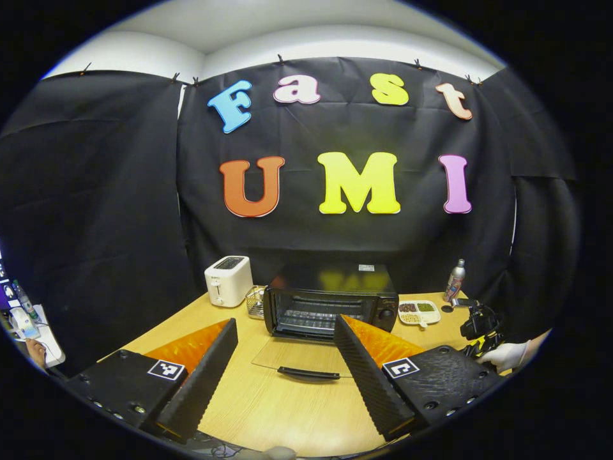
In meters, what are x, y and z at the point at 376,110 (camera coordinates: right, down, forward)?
(0.316, -0.582, 0.705)

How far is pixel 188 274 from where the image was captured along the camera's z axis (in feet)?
2.821

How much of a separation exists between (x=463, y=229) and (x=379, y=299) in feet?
2.059

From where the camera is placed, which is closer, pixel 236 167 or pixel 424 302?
pixel 424 302

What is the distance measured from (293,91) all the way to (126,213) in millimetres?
937

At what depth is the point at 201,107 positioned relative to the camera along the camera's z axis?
78.2cm

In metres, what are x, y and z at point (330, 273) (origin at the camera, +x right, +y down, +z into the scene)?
(0.065, 0.129, 0.528)

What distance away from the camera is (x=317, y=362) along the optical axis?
1.270ft

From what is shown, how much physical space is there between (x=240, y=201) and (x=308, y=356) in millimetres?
704

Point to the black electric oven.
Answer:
(331, 300)

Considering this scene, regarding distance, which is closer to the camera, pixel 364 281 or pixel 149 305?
pixel 364 281

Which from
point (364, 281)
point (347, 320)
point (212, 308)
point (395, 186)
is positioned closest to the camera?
point (347, 320)

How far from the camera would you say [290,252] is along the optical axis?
2.653ft

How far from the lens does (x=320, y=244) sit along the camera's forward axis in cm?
79.1

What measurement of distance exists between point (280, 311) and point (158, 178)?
2.569 feet

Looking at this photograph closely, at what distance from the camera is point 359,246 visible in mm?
768

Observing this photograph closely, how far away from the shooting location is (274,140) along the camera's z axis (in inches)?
31.12

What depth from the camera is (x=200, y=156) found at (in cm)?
79.3
